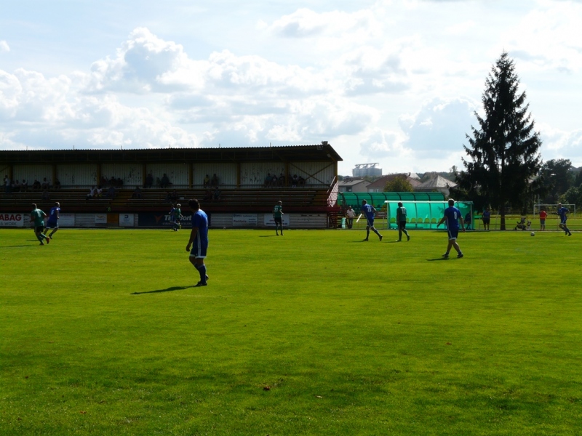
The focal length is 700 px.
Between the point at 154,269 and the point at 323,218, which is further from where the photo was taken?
the point at 323,218

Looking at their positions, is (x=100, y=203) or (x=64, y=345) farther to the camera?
(x=100, y=203)

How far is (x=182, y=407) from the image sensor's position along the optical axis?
7129mm

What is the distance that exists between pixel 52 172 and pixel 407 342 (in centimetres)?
6777

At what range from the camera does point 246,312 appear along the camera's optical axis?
40.9 ft

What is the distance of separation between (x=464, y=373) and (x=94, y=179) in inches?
2642

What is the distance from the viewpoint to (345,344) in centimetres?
974

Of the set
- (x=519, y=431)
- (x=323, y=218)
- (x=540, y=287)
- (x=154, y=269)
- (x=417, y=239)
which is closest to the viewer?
(x=519, y=431)

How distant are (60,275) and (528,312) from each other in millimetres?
12341

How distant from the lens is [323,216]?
194 ft

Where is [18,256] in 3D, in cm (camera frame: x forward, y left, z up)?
(2545, 993, -139)

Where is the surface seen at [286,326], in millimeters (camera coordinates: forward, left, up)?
(11086, 75, -1726)

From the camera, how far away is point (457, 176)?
67.1 m

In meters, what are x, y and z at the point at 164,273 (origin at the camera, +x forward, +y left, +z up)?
(19.45, 3.52, -1.55)

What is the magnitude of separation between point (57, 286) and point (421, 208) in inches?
1832

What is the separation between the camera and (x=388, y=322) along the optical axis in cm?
1147

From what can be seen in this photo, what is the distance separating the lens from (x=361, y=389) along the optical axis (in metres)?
7.67

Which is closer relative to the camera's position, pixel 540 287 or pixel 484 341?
pixel 484 341

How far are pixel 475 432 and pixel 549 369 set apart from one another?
2.38 meters

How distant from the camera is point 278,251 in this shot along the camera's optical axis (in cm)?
2859

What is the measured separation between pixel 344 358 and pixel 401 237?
32.4 metres

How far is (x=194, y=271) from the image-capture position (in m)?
19.8

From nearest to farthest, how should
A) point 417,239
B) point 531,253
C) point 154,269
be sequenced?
1. point 154,269
2. point 531,253
3. point 417,239
